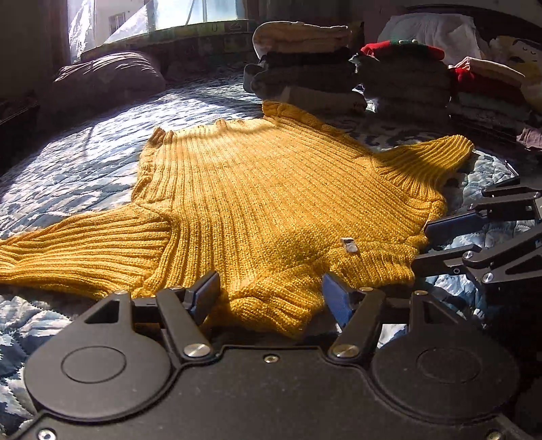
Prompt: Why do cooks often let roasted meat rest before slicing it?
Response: Resting helps the meat hold on to more of its juices when it is cut.

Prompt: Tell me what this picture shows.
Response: It shows a yellow knitted sweater laid out on a bed in front of black gripper parts, with piles of folded fabric behind it.

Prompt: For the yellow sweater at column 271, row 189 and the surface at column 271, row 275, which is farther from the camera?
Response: Between the yellow sweater at column 271, row 189 and the surface at column 271, row 275, the more distant from the lens is the yellow sweater at column 271, row 189.

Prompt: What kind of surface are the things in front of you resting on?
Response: A bed with a blue and white patterned cover.

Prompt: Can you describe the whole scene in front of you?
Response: A yellow ribbed knit garment is spread out on a bed with a blue and white patterned cover, with black gripper parts in the foreground and at the right. Behind it are stacks of folded fabric in dark, red and light colours. Bright light comes in from the back left, where there is also a dark pillow-like bundle.

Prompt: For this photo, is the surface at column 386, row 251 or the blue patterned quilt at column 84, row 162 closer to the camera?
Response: From the camera's viewpoint, the closer of the surface at column 386, row 251 and the blue patterned quilt at column 84, row 162 is the surface at column 386, row 251.

